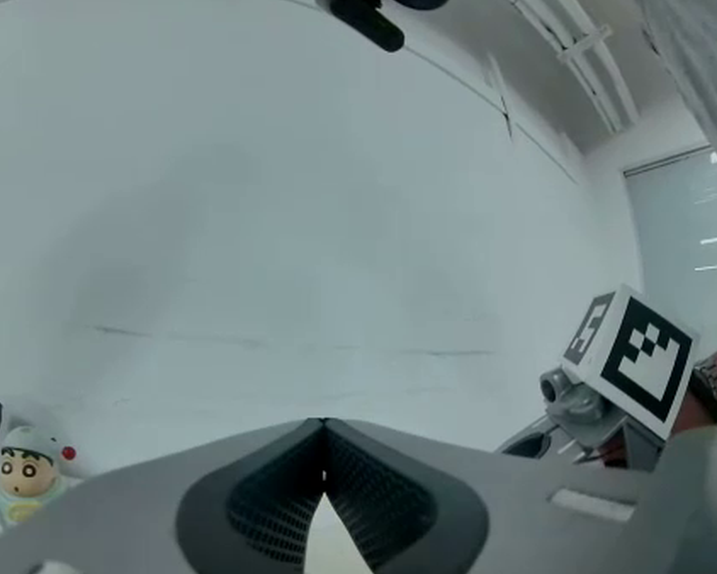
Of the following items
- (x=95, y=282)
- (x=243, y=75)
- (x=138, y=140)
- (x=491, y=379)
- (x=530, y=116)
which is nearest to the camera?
(x=95, y=282)

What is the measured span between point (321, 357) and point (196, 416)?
27.2 cm

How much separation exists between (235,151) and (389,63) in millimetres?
630

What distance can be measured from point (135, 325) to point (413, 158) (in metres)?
0.773

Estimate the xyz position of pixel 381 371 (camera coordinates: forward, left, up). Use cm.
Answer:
(57.4, -5.5, -19.2)

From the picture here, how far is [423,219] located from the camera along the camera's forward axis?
2.214 feet

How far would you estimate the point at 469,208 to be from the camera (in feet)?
2.556

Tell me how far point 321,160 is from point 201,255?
338 millimetres

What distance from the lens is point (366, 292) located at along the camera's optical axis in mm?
571

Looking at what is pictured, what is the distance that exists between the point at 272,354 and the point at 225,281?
0.167 m

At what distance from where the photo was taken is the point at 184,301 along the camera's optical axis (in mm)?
392

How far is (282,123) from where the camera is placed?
50.8cm

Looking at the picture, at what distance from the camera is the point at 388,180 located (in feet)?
2.069

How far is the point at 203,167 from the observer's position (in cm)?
42.1

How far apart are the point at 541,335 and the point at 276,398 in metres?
1.042

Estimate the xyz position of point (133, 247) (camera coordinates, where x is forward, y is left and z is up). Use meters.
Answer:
(0.352, 0.399, 0.075)

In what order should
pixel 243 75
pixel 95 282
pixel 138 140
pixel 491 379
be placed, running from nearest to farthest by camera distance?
pixel 95 282 → pixel 138 140 → pixel 243 75 → pixel 491 379

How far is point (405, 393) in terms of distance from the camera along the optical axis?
601mm

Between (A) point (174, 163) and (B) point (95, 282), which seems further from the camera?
(A) point (174, 163)

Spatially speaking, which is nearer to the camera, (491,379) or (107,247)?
(107,247)

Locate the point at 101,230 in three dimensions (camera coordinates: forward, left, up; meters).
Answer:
(0.321, 0.459, 0.109)

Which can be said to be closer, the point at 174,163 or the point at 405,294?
the point at 174,163

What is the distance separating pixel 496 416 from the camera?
2.565 feet
